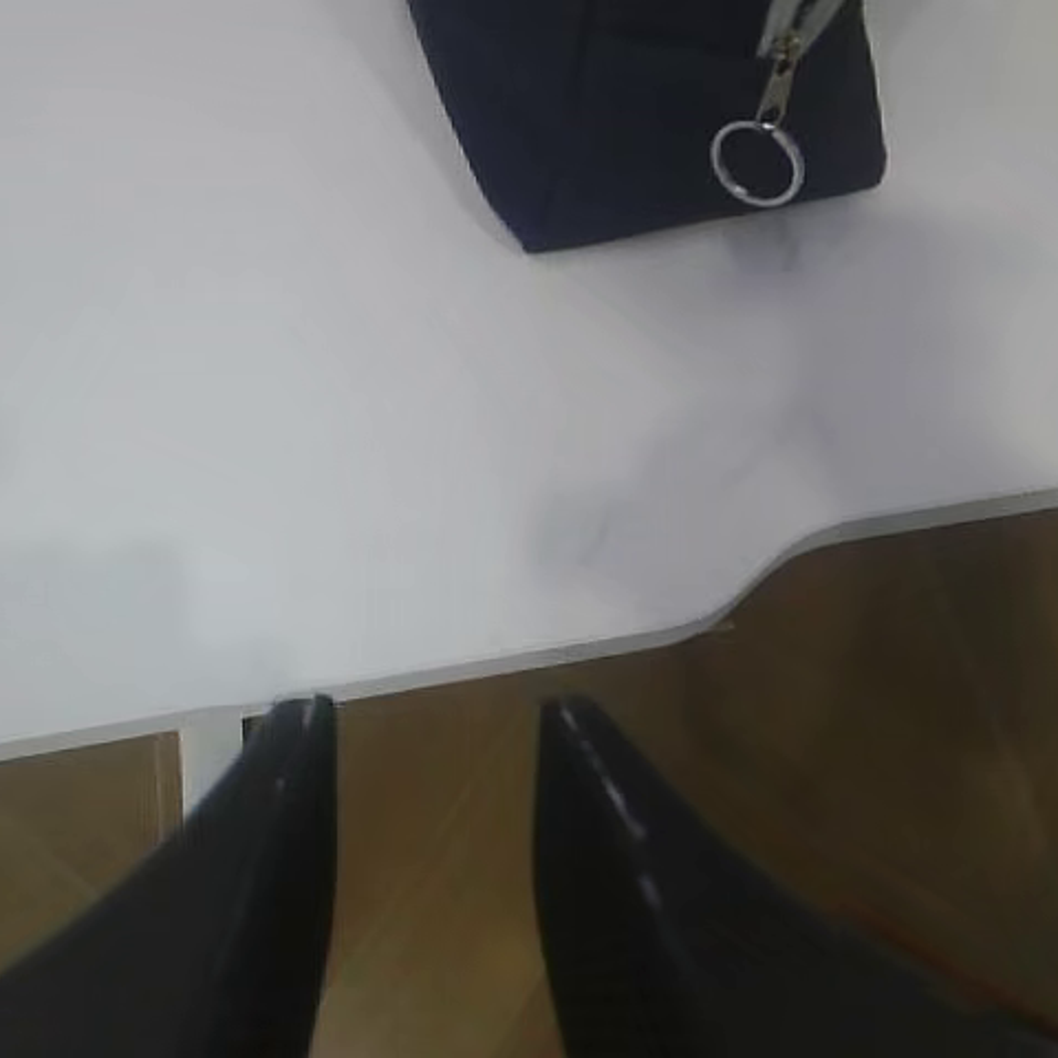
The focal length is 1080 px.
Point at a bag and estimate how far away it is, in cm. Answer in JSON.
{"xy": [589, 109], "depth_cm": 34.5}
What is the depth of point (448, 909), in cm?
104.3
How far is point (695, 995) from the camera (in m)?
0.066
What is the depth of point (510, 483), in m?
0.359
